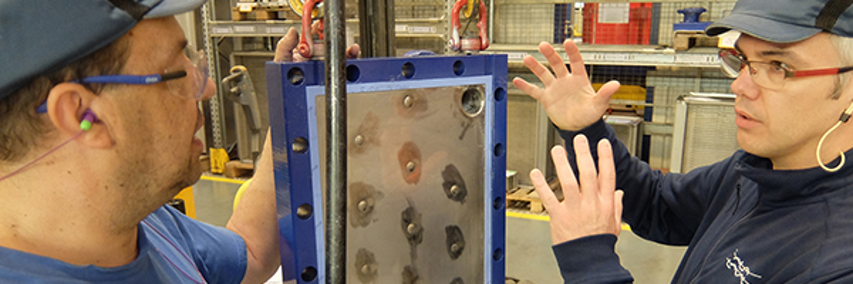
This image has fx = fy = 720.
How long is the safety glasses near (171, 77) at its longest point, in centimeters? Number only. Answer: 16
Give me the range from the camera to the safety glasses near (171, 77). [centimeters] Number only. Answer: 61
